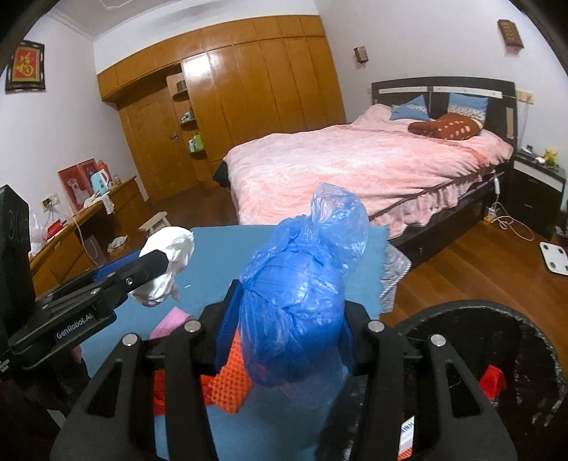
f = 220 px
whether the spot at pixel (122, 97) is farther from the viewer than the spot at pixel (345, 177)

yes

What distance is the spot at pixel (249, 319) from the camera at in cm?

9.3 cm

How far does the camera sit from the spot at pixel (148, 119) in cm?

273.4 cm

Okay, the spot at pixel (449, 232) versus the spot at pixel (322, 312): which one's closer to the camera?

the spot at pixel (322, 312)

Could you work out the distance between the spot at pixel (122, 97) and the spot at pixel (345, 177) in cm?

392.9 cm

The spot at pixel (322, 312) from the spot at pixel (158, 351), distance in cm?

6.7 cm

